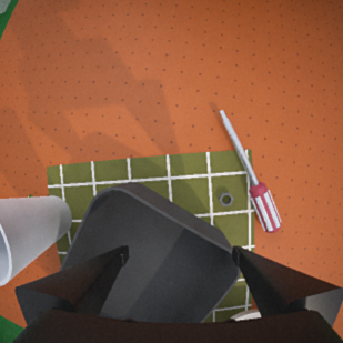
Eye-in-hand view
sideways and vertical correction to aim the gripper at the screwdriver?
Right 7.2 centimetres and up 4.0 centimetres
how far ahead along the gripper direction is the screwdriver
4.9 centimetres
